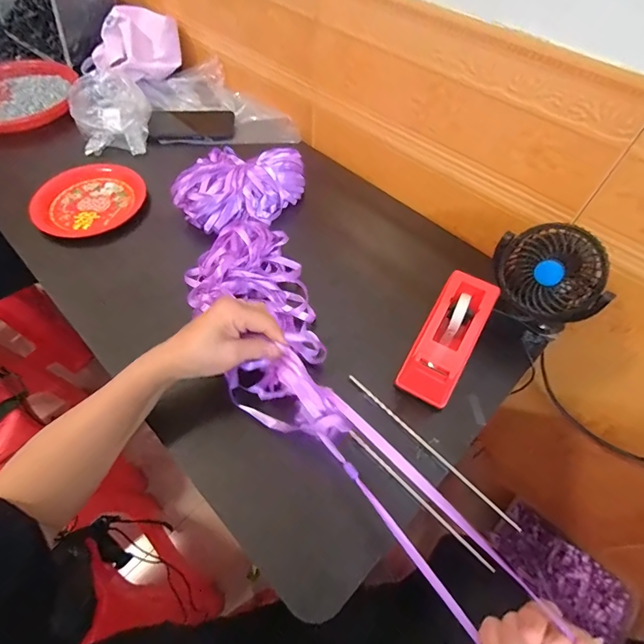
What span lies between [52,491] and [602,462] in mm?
875

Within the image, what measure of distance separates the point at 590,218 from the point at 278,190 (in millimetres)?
422

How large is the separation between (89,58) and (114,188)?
0.431 meters

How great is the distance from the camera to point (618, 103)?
1.302 ft

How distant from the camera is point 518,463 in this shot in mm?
892

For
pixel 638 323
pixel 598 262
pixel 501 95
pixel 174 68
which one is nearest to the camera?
pixel 598 262

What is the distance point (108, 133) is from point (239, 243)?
0.375 m

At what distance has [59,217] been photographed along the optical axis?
60.8cm

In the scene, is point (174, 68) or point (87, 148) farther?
point (174, 68)

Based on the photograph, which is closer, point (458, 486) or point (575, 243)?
point (575, 243)

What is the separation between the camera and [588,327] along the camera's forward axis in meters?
0.565

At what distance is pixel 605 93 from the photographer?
0.400 m

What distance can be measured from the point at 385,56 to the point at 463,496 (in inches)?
34.02

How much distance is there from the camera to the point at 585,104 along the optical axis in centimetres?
41.7

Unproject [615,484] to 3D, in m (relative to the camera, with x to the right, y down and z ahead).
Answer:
(0.552, 0.306, 0.750)

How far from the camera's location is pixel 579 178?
1.527ft

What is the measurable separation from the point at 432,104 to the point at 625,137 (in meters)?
0.228

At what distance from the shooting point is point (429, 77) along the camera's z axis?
0.515m

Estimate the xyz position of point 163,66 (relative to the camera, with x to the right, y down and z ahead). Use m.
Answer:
(-0.335, -0.538, 0.814)

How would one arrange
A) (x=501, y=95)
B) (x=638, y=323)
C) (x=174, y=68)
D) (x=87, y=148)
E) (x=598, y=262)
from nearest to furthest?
(x=598, y=262) < (x=501, y=95) < (x=638, y=323) < (x=87, y=148) < (x=174, y=68)

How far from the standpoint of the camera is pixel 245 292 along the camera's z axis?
51.0cm

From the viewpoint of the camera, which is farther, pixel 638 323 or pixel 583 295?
pixel 638 323

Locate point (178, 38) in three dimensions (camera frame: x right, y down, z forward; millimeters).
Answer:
(-305, -602, 823)
